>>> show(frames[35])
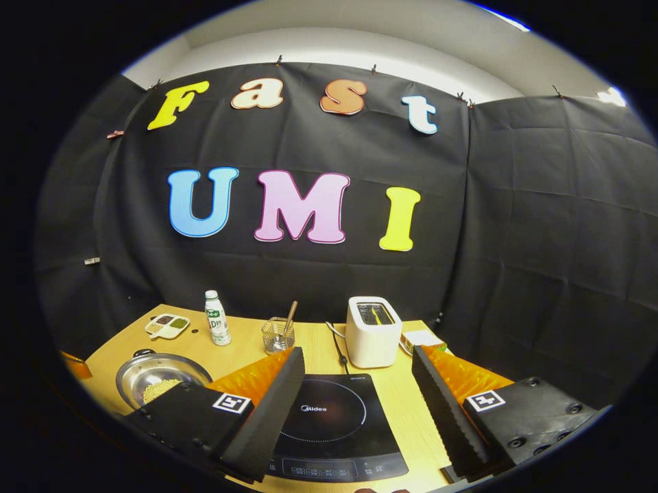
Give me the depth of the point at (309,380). That's 44.6 cm.
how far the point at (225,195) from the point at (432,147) About 103.5 cm, straight-line.
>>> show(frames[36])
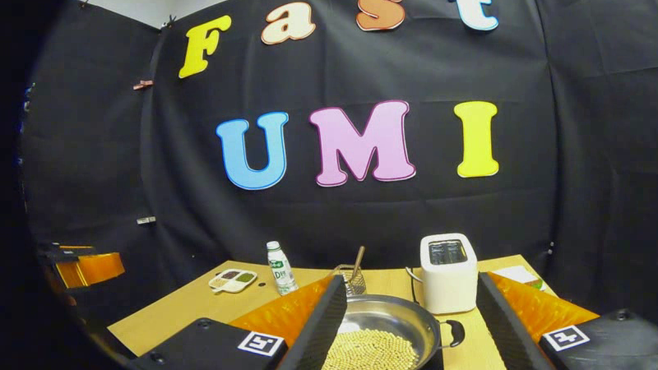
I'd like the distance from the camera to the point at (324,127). I'd estimate 101.9 cm.
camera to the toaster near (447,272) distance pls It's about 50.8 cm away.
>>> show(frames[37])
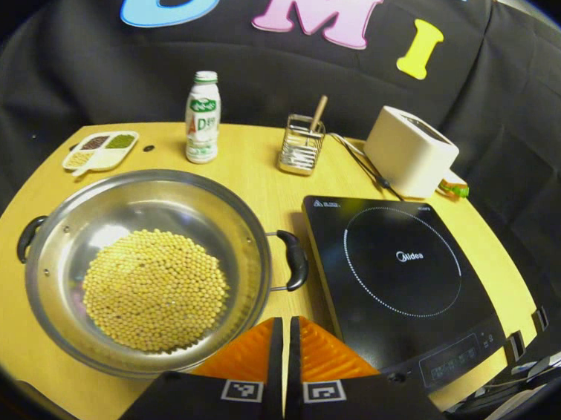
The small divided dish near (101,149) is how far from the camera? It's roughly 40.3 cm from the lens.
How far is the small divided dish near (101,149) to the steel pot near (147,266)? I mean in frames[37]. Approximately 36.7 cm.
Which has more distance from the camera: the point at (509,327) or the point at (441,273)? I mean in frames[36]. The point at (441,273) is more distant.
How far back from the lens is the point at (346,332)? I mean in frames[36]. About 49.7 cm from the camera.
